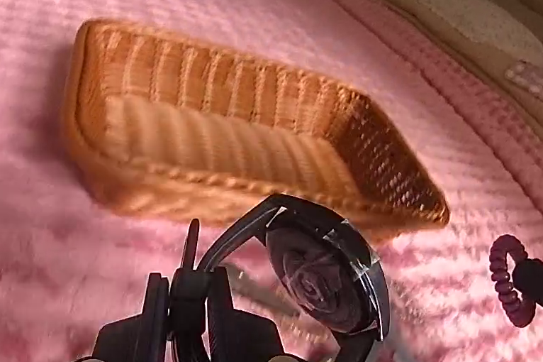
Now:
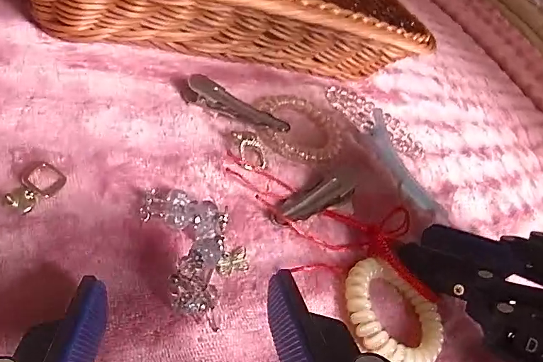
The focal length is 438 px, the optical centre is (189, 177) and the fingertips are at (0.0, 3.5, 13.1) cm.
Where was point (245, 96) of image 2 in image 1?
[266, 279]
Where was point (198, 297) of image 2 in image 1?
out of view
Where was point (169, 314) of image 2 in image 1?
out of view
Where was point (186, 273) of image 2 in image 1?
out of view
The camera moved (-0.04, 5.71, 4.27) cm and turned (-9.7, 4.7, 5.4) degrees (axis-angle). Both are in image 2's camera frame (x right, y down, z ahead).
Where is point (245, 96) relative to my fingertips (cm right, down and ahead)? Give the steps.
In image 1: (266, 279)
Lens distortion: small
Corrected for the turn = (266, 279) rotated by (9.7, -4.7, -5.4) degrees = (234, 197)
Disparity in y = 197 - 96 = 101 px
Pixels from centre = 197 - 177 = 20 px
Depth = (focal length · move down - pixels from centre · move ahead) / disparity = (438 · 5.71 - 20 · 4.27) / 101 = (2500.98 - 85.4) / 101 = 2415.58 / 101 = 23.9 cm
Right of the camera = (x - centre x) · depth / focal length = (245 - 189) · 23.9 / 438 = 3.1 cm
Down from the camera = (y - centre y) · depth / focal length = (96 - 177) · 23.9 / 438 = -4.4 cm
From the fingertips = (right, down, depth) - fingertips = (3.1, -4.4, 23.9) - (0.0, 3.5, 13.1) = (3.1, -7.9, 10.8) cm
Between the fingers? no
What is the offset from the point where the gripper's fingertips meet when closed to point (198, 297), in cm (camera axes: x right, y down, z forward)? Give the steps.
In image 1: out of view, so can't triangulate
Estimated depth ≈ 14.6 cm
Right of the camera = (x - centre x) · depth / focal length = (198 - 189) · 14.6 / 438 = 0.3 cm
Down from the camera = (y - centre y) · depth / focal length = (297 - 177) · 14.6 / 438 = 4.0 cm
From the fingertips = (right, down, depth) - fingertips = (0.3, 4.0, 14.6) - (0.0, 3.5, 13.1) = (0.3, 0.5, 1.5) cm
Between the fingers? maybe
